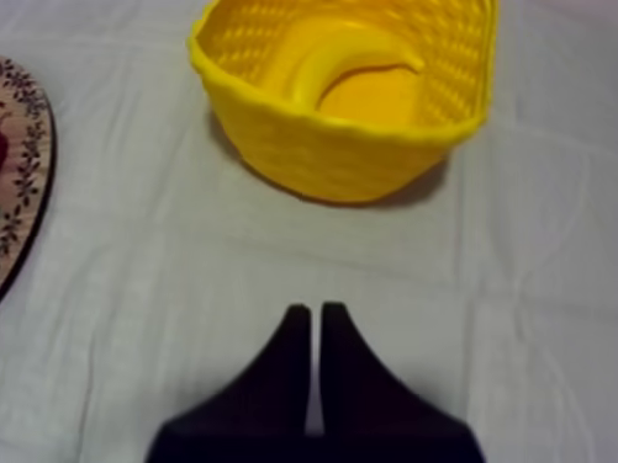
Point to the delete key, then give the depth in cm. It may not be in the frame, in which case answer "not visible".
not visible
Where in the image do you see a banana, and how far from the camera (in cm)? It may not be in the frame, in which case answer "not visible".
<339, 54>, 39.6 cm
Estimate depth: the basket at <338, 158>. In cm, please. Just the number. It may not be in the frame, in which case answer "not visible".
27.0
